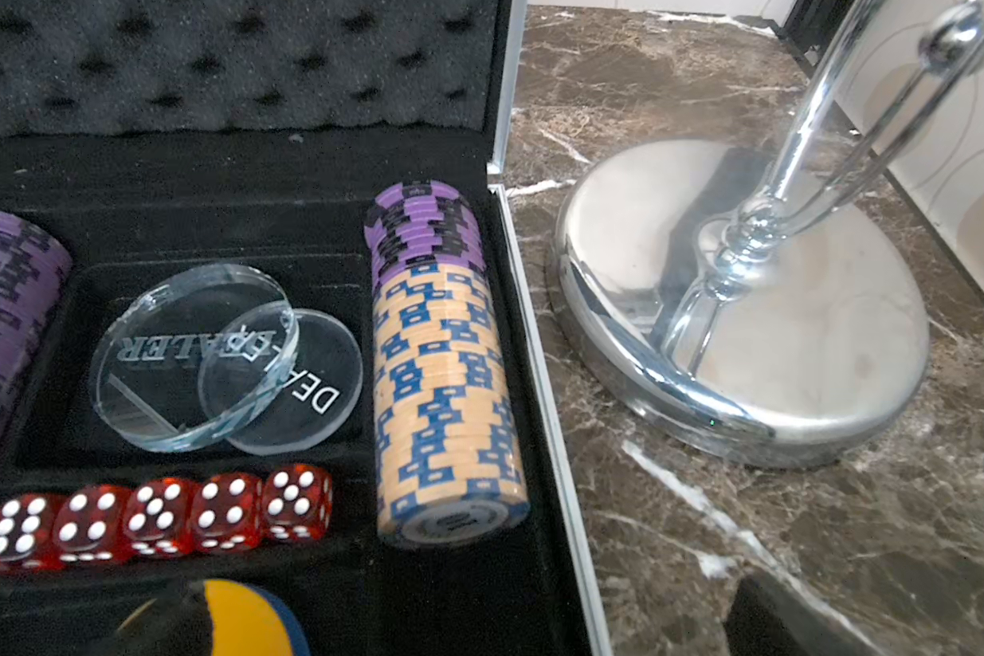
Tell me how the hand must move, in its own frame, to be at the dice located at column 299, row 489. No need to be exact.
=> 5 centimeters left; 2 centimeters down; 5 centimeters forward.
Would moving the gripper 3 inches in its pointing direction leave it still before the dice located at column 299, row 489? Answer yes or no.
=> No.
